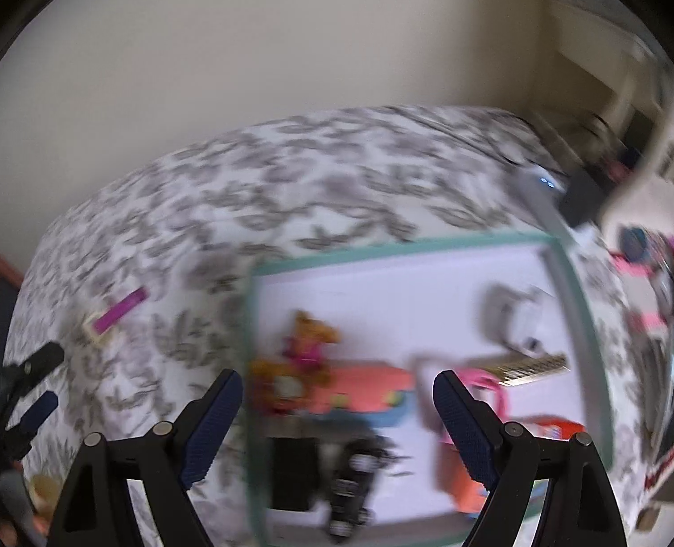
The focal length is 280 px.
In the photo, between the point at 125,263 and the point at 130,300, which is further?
the point at 125,263

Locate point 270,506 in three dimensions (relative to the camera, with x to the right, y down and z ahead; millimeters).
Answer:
(-42, 143, 121)

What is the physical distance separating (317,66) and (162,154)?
13.81 inches

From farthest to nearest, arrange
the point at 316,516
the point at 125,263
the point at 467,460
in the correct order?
the point at 125,263
the point at 316,516
the point at 467,460

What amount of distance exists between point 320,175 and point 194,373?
257 millimetres

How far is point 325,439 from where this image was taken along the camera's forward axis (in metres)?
0.175

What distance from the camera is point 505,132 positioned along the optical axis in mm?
339

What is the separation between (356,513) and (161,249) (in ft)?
1.141

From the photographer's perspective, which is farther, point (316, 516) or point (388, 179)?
point (388, 179)

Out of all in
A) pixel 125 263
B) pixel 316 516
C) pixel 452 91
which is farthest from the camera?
pixel 452 91

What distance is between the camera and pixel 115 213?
38.0cm

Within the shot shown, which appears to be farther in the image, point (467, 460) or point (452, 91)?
point (452, 91)

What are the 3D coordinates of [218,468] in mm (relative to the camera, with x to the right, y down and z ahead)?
(-100, 161, 171)

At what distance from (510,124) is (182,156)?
584 millimetres

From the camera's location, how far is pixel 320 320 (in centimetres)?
22.4

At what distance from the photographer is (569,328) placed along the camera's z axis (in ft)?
0.604

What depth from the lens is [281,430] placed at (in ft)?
0.598

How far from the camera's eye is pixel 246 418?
18.9 centimetres

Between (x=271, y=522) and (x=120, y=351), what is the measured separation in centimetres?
24.8

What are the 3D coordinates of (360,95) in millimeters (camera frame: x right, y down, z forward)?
(41, -311, 405)

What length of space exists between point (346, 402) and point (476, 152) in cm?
34.5

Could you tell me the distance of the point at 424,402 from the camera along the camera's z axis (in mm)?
181

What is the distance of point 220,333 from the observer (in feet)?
0.766
